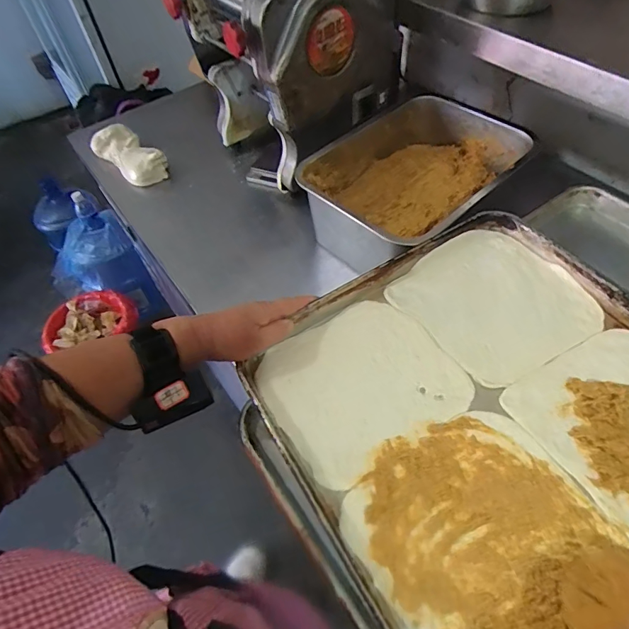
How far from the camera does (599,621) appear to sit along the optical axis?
0.28 metres

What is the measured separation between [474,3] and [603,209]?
383 millimetres

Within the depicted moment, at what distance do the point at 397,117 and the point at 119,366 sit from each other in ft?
2.20

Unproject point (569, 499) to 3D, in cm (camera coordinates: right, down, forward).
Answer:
(22.2, 16.1, 37.4)

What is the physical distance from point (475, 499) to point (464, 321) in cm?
19.8

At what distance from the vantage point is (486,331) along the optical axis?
48.9 cm

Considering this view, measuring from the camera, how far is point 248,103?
936mm

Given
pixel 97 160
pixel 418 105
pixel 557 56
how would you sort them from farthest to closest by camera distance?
pixel 97 160, pixel 418 105, pixel 557 56

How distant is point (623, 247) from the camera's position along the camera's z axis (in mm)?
596

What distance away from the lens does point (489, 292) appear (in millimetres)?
517

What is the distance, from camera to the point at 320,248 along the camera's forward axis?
78.5 centimetres

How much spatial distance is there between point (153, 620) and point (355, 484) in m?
0.19

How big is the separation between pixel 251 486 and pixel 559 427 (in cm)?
112.4

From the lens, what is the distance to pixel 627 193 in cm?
84.8

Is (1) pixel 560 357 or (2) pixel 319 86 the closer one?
(1) pixel 560 357

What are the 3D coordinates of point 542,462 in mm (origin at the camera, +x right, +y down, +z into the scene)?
(210, 136, 395)

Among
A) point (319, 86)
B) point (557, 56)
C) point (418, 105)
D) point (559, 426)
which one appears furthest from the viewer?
point (418, 105)

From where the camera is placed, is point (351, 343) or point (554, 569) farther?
point (351, 343)

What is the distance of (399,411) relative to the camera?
0.44 m

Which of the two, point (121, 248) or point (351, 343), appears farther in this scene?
point (121, 248)

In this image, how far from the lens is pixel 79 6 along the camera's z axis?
1217 mm

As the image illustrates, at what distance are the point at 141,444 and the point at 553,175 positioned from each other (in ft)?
4.54

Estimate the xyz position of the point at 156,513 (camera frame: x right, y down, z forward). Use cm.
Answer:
(-48.1, 60.7, 131.3)
